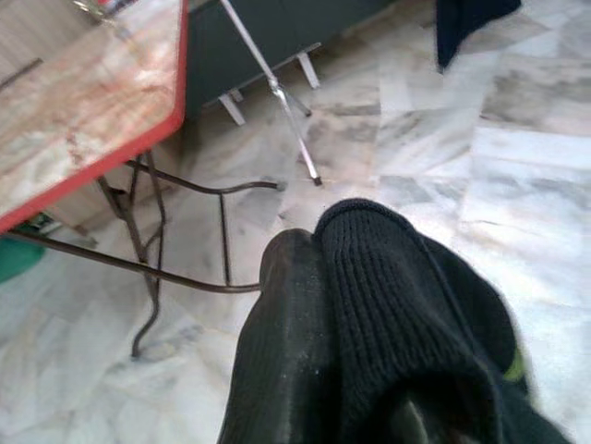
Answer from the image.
Input: pixel (555, 379) vs pixel (507, 119), which is further away
Output: Pixel (507, 119)
Input: which is nearer, pixel (25, 178) or pixel (384, 160)
Output: Pixel (25, 178)
Input: Checking: how far is pixel (384, 160) from pixel (555, 379)?
Output: 75 cm
Input: closer one? pixel (512, 112) / pixel (130, 74)
Output: Pixel (130, 74)
Input: Would you say pixel (476, 150) sits under 200 cm away from the camera?
Output: Yes
